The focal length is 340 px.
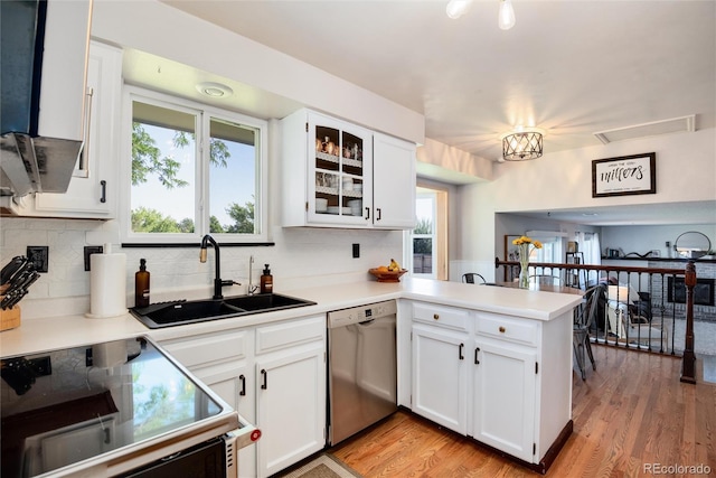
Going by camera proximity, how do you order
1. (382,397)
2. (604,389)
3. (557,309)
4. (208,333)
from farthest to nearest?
(604,389)
(382,397)
(557,309)
(208,333)

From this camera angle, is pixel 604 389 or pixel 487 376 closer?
pixel 487 376

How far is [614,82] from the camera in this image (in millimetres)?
2492

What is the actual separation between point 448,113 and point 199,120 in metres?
2.13

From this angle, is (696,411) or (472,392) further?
(696,411)

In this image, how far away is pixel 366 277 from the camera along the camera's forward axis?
3121 millimetres

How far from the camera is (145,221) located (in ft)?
6.63

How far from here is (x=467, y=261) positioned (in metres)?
5.11

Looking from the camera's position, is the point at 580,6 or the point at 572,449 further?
the point at 572,449

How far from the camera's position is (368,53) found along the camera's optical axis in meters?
2.16

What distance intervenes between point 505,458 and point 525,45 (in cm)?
244

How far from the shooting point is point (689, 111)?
2977mm

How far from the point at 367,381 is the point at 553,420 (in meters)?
1.10

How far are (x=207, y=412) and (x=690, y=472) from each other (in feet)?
8.44

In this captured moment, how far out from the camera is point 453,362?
7.02 feet

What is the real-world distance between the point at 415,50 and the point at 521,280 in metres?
2.42

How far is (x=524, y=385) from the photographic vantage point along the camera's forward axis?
1834 millimetres

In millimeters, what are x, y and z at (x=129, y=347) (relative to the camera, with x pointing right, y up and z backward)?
(-807, -383, -1203)

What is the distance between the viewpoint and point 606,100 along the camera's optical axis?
279 centimetres

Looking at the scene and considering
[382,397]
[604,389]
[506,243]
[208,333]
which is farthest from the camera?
[506,243]

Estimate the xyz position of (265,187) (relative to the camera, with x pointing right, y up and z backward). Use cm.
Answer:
(-68, 38, -253)

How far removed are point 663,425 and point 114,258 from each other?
352cm

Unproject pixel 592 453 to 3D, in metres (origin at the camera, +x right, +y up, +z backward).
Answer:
(1.39, -1.28, -2.03)
